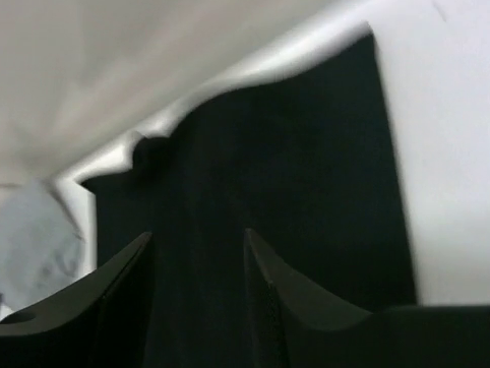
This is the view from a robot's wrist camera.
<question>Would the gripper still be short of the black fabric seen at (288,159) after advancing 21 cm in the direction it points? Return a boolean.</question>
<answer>false</answer>
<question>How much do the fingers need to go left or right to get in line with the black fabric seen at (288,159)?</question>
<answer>The lateral offset of the black fabric seen at (288,159) from the gripper fingertips is 6.2 cm right.</answer>
